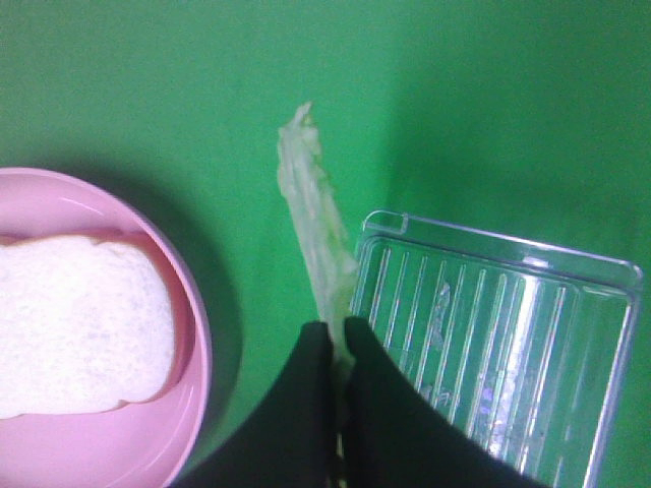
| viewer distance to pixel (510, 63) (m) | 0.281 |
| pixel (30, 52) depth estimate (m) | 0.300 |
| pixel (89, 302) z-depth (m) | 0.278 |
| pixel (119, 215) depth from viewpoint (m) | 0.287 |
